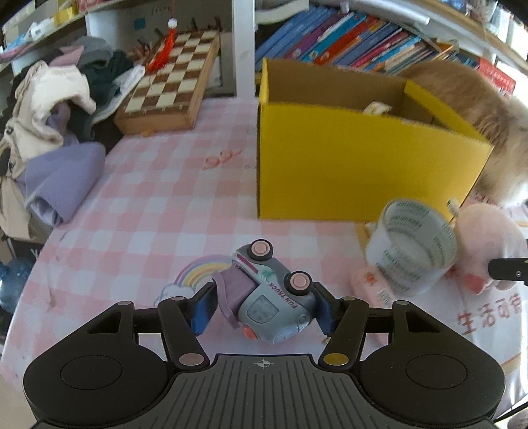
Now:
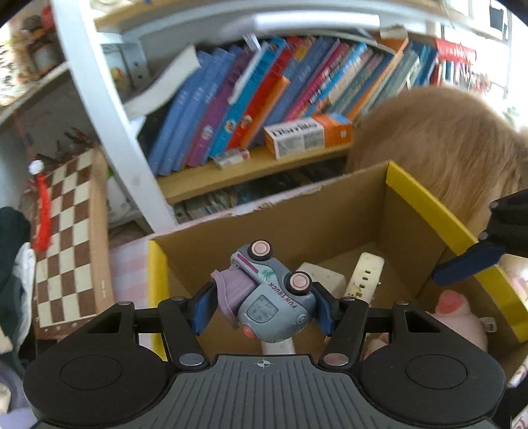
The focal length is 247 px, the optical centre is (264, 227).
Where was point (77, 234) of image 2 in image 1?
[191, 65]
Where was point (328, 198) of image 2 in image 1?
[367, 81]
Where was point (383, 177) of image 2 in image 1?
[402, 87]
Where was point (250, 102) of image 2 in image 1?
[331, 45]
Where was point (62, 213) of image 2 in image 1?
[181, 55]
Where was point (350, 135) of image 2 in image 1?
hidden
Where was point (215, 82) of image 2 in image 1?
[313, 25]
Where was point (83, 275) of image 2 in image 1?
[188, 83]
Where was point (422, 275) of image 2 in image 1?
hidden
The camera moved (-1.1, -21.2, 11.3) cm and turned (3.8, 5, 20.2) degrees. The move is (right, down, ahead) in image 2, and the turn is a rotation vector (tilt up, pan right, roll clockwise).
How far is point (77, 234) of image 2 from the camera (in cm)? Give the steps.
Match in image 1: (191, 65)
Lens distortion: too large to triangulate
Estimated depth ≈ 25.3 cm
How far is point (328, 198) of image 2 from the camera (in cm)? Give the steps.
Match in image 1: (367, 81)
Lens distortion: too large to triangulate
Estimated depth ≈ 21.7 cm
